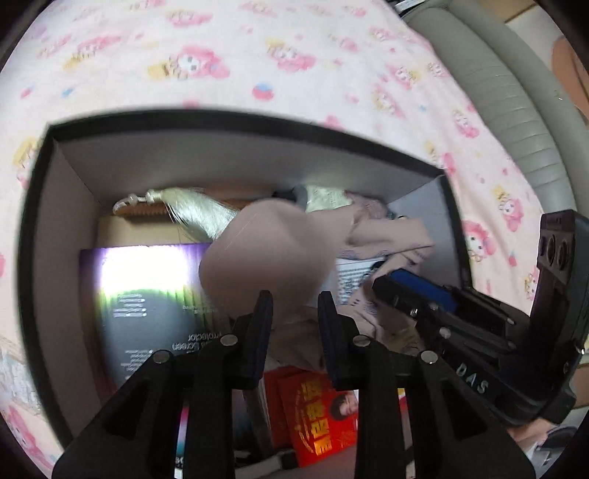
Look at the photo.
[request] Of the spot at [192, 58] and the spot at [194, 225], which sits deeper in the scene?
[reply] The spot at [192, 58].
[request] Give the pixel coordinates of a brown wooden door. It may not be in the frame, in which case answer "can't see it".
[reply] can't see it
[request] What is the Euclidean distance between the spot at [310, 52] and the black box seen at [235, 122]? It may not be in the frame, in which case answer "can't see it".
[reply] ~32.9 cm.
